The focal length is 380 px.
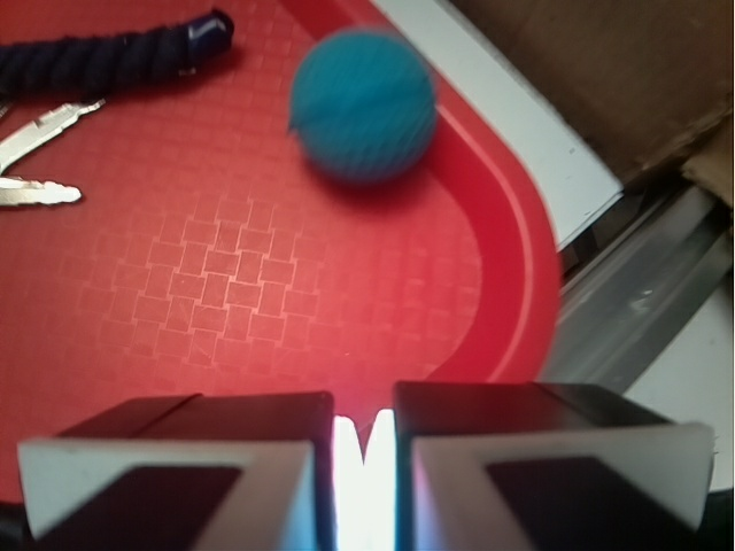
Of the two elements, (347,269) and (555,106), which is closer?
(347,269)

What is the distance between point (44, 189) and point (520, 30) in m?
0.177

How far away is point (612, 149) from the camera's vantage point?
0.141m

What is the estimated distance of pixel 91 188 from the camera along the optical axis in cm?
11.2

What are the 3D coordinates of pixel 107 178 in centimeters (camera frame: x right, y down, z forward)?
(-7.5, -3.2, 11.3)

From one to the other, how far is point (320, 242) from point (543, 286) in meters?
0.064

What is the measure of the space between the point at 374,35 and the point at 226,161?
5.7 centimetres

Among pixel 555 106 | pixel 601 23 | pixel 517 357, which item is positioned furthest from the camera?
pixel 555 106

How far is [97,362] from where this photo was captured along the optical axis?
10.1 cm

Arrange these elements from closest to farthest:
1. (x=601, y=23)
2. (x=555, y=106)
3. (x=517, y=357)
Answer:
(x=517, y=357) < (x=601, y=23) < (x=555, y=106)

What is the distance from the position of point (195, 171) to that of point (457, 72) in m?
0.103

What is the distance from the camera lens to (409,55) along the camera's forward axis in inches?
3.91

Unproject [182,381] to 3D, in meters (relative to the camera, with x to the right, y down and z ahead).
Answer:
(-0.046, 0.028, 0.102)

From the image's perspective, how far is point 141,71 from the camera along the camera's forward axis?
0.368ft

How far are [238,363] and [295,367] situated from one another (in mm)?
16

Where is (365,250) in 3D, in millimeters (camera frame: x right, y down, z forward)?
(5, -9, 116)

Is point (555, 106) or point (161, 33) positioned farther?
point (555, 106)

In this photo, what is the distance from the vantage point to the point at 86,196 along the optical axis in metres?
0.111

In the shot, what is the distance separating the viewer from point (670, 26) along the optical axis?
0.325ft

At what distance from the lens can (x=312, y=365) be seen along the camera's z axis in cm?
10.7

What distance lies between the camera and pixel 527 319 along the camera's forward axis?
9.7cm

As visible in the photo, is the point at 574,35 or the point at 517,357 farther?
the point at 574,35

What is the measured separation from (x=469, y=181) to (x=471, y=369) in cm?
5.5
